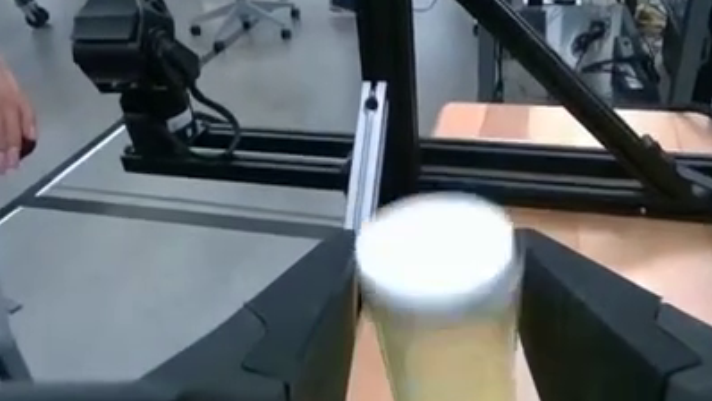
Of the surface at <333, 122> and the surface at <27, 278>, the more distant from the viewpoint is the surface at <333, 122>.
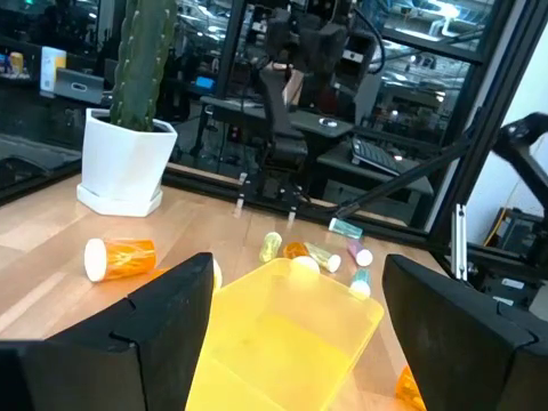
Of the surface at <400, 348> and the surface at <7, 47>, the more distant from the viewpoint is the surface at <7, 47>.
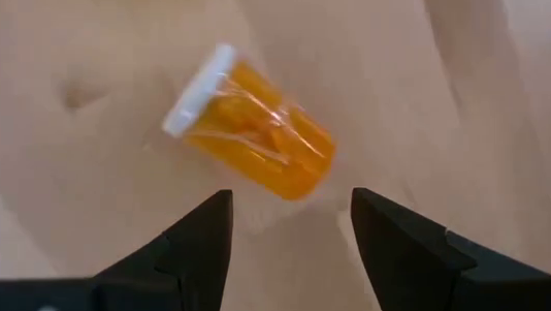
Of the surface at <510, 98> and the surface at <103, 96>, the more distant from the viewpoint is the surface at <510, 98>.
